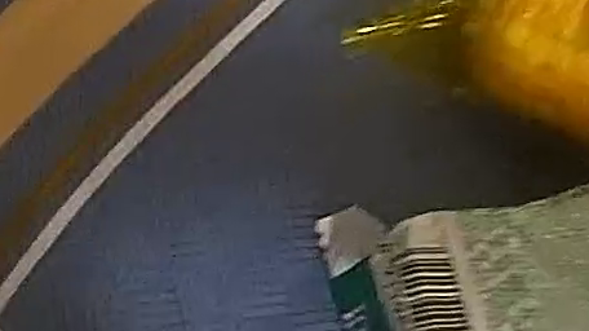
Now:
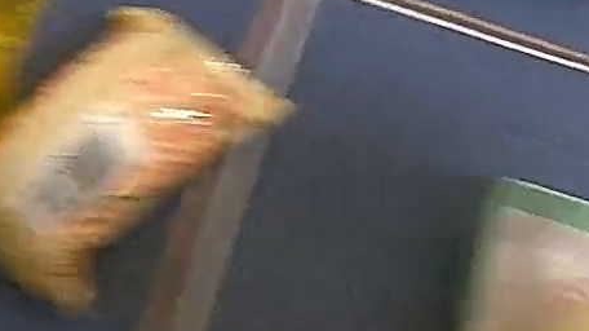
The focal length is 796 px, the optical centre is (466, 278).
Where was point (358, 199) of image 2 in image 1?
out of view
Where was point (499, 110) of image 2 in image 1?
out of view
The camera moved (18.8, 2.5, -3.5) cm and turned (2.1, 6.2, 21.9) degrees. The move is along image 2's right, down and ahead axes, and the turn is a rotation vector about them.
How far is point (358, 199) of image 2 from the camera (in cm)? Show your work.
Same point in image 1: out of view, so can't triangulate
Depth by eye ≈ 26.8 cm
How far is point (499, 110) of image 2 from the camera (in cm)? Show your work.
Same point in image 1: out of view, so can't triangulate
Depth by eye ≈ 30.7 cm
